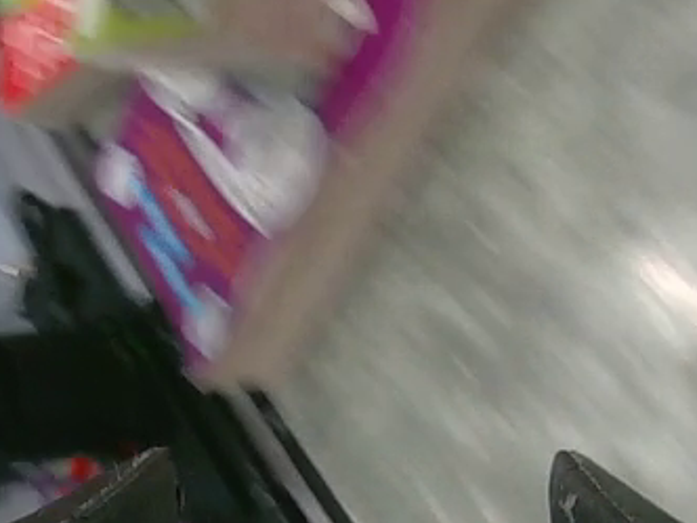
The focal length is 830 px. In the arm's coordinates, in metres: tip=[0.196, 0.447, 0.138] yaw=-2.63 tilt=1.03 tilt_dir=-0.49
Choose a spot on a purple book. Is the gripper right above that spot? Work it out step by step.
Purple book: at (250, 145)
Where the gripper would land: (651, 414)
Offset right in the picture ≈ -0.134 m
Offset up in the picture ≈ 0.088 m
Picture right, in the arm's axes = (cos(yaw), sin(yaw)) = (cos(-2.63), sin(-2.63)) = (-0.872, -0.490)
Picture up, in the arm's axes = (-sin(yaw), cos(yaw)) = (0.490, -0.872)
Move = offset right × picture right + offset up × picture up = -0.134 × (-0.872, -0.490) + 0.088 × (0.490, -0.872) = (0.160, -0.011) m
Target = tip + move = (0.196, 0.447) + (0.160, -0.011) = (0.356, 0.436) m
Length of the move = √(0.160² + (-0.011)²) = 0.160 m
Lined up (within 0.02 m)? 0.160 ≥ 0.02, so no
